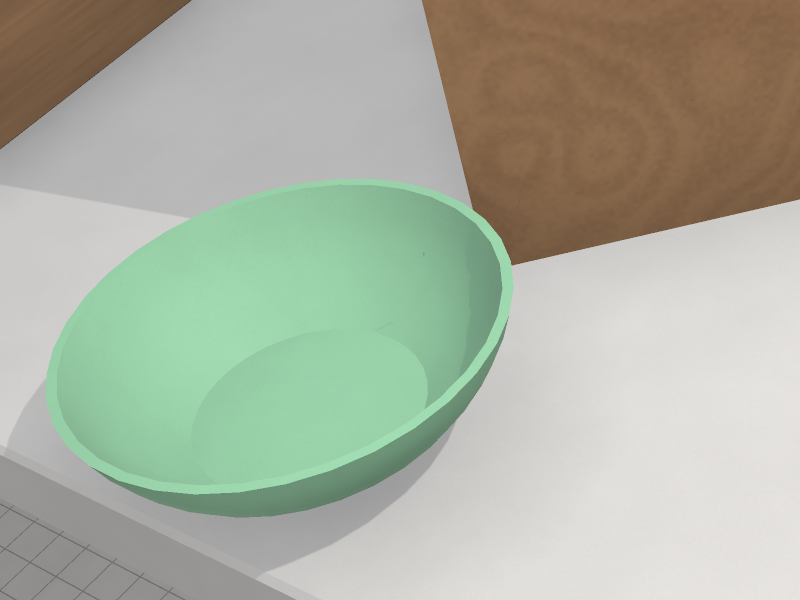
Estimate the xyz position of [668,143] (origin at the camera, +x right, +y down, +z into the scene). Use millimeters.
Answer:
(78, -46, 451)

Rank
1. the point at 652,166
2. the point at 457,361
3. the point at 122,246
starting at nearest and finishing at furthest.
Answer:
the point at 457,361, the point at 652,166, the point at 122,246

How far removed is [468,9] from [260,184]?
14.5cm

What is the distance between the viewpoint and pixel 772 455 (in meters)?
0.387

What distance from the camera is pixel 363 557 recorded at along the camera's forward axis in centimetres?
39.2

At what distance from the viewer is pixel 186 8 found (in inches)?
26.39

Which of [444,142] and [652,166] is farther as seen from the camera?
[444,142]

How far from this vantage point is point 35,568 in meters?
1.775

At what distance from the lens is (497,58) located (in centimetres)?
43.0

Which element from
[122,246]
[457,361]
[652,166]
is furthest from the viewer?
[122,246]

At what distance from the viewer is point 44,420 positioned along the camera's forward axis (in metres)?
0.466

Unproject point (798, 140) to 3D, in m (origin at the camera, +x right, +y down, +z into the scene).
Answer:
(0.117, -0.047, 0.454)

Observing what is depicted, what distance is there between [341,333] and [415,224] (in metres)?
0.040

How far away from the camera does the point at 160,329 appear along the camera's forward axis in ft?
1.497

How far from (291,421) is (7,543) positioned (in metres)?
1.473

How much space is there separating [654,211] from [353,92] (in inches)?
6.16

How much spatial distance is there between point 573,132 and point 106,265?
0.568 ft

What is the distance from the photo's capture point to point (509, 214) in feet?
1.516

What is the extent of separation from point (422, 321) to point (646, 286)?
0.066 meters

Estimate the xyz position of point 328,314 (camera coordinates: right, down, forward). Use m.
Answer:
(-0.021, 0.004, 0.464)

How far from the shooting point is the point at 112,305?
448mm

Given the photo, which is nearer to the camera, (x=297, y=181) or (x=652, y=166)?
(x=652, y=166)

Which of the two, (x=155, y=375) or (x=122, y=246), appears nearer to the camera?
(x=155, y=375)
